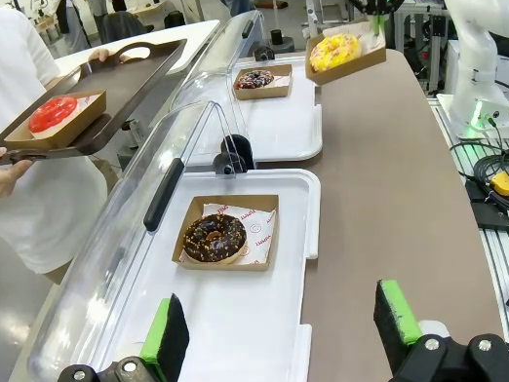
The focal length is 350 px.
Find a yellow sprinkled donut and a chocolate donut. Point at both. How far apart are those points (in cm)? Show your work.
Yellow sprinkled donut: at (336, 50), depth ≈ 54.7 cm
Chocolate donut: at (215, 238), depth ≈ 51.0 cm
Difference in the image plane ≈ 36.4 cm
Depth difference = 54.7 − 51.0 = 3.7 cm
Total distance = √(difference in the image plane² + depth difference²) = √(36.4² + 3.7²) = 36.6 cm
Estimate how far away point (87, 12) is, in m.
3.972
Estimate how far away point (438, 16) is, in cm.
204.1
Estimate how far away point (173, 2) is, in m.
4.217
